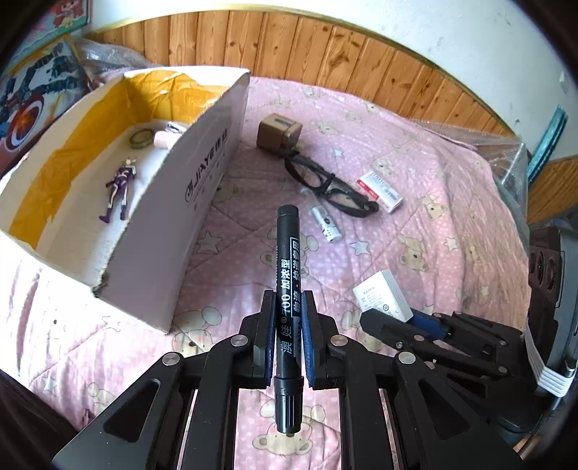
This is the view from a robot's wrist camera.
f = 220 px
State how much farther from the camera the bed at pixel x=415, y=217 is than the box at pixel x=202, y=203. I need it in inches. Number only.
=> 4.0
Which of the spot at pixel x=267, y=420 and the spot at pixel x=279, y=424 is at the front, depth-wise?
=> spot at pixel x=279, y=424
What depth does the camera see the spot at pixel x=432, y=257 at in inches? Number only.
=> 11.0
